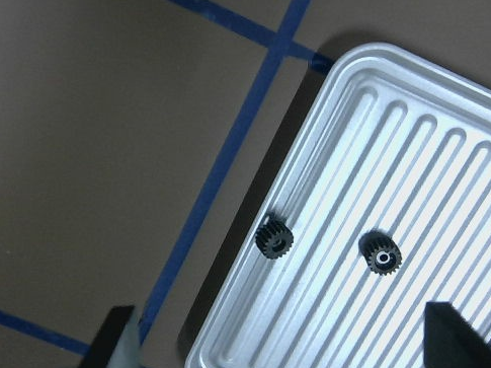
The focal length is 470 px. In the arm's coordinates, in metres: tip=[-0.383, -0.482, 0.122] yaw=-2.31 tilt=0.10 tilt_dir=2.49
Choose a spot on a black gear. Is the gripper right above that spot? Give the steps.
Black gear: pixel (273, 238)
Where the gripper would land: (260, 192)
Gap right in the image ~ 0.007 m
Gap up in the image ~ -0.022 m
Image right, in the arm's axes = (cos(yaw), sin(yaw)) = (cos(-2.31), sin(-2.31)) = (-0.674, -0.739)
Image up, in the arm's axes = (-sin(yaw), cos(yaw)) = (0.739, -0.674)
Move = gap right * image right + gap up * image up = 0.007 * (-0.674, -0.739) + (-0.022) * (0.739, -0.674) = (-0.021, 0.010) m
Target = tip + move = (-0.383, -0.482) + (-0.021, 0.010) = (-0.404, -0.472) m
Distance to move = sqrt((-0.021)**2 + 0.010**2) = 0.023 m
Lined up (within 0.02 m)? 0.023 >= 0.02, so no
